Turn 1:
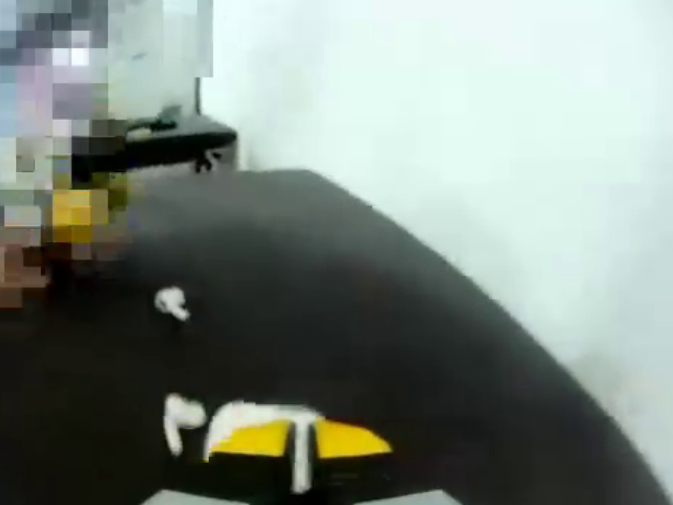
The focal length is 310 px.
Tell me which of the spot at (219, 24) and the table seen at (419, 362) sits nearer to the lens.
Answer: the table seen at (419, 362)
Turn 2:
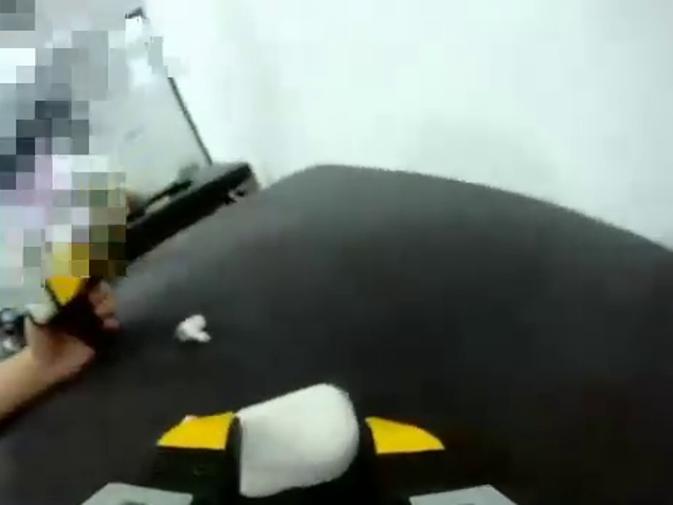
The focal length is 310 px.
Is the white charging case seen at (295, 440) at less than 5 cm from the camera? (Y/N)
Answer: N
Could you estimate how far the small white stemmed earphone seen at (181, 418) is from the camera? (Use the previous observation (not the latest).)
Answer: 13.3 cm
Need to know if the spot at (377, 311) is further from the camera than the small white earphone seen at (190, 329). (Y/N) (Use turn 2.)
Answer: N
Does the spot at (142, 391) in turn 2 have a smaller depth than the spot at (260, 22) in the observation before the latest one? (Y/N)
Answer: Y
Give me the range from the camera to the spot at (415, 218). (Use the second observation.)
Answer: 26.3 cm
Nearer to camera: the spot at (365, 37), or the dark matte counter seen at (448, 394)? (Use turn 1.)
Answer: the dark matte counter seen at (448, 394)
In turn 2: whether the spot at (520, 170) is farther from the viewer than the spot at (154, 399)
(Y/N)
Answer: Y
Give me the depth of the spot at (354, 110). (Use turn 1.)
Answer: 48.4 cm
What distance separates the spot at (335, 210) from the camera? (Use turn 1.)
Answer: 44.1 cm
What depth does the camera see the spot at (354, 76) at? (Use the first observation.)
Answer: 46.5 cm
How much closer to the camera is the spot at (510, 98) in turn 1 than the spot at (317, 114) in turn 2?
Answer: 31.5 cm
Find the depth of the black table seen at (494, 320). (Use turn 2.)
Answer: 13.9 cm
